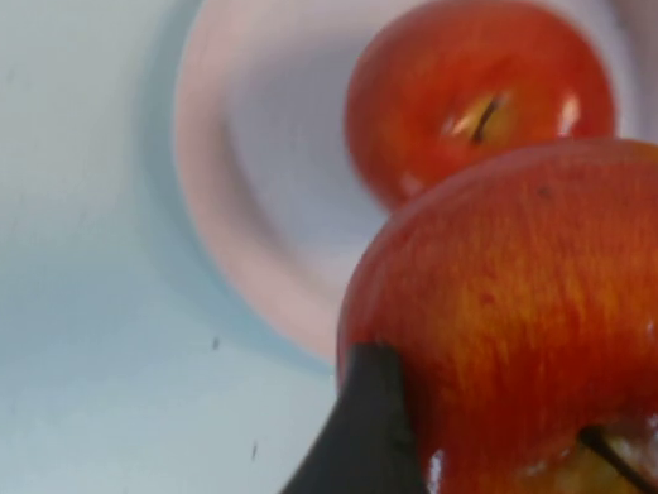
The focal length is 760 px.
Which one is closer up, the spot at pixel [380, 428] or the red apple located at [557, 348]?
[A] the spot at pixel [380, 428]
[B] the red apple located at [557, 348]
A
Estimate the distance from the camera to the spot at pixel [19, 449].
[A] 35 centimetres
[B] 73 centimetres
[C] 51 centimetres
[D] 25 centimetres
A
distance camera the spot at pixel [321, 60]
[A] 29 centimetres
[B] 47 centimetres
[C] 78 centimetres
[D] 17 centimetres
A
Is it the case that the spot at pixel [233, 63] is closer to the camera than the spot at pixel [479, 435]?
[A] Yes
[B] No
B
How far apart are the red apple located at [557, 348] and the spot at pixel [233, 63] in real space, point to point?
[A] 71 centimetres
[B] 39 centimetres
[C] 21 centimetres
C
